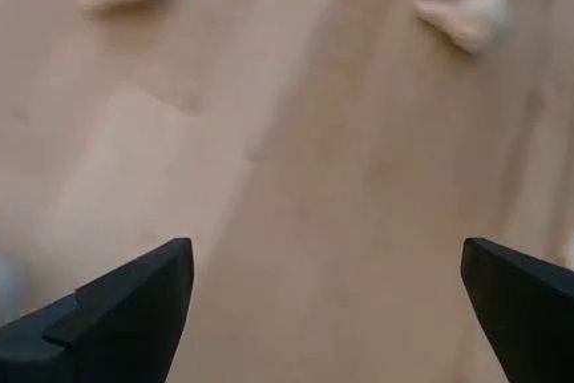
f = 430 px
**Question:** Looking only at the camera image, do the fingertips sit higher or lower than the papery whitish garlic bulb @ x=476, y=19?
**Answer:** The fingertips are lower in the camera image.

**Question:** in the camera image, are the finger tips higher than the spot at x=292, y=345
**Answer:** Yes.

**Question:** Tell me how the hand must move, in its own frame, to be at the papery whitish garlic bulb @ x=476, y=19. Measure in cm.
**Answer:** Move the gripper 12.9 centimeters right, 6.6 centimeters up and 25.0 centimeters forward.

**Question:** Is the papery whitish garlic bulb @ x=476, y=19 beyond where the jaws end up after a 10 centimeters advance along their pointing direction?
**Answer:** yes

